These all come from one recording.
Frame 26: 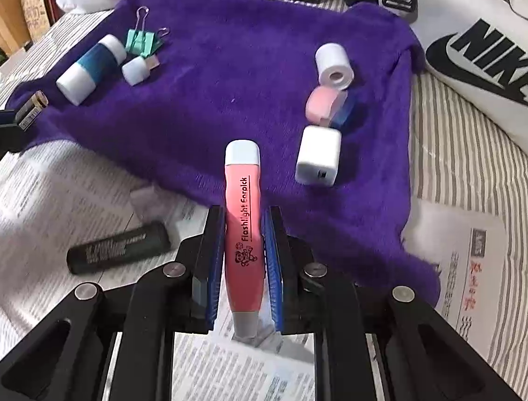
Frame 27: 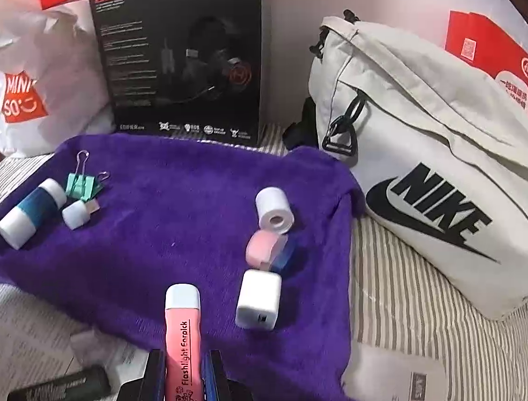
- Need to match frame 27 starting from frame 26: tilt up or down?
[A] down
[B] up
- [B] up
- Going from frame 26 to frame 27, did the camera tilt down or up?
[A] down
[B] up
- [B] up
